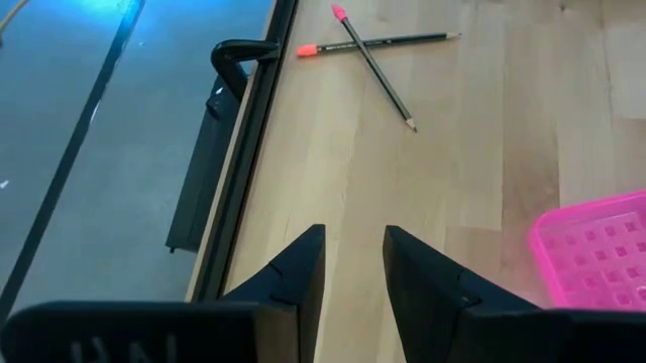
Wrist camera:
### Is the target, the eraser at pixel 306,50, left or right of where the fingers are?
Left

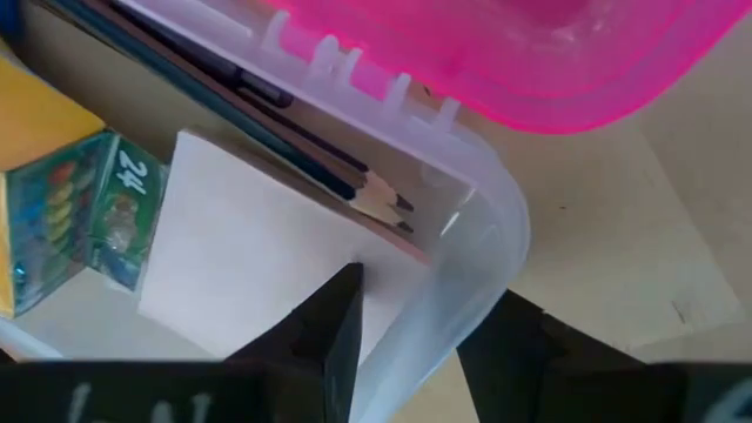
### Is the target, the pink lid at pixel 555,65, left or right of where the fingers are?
Right

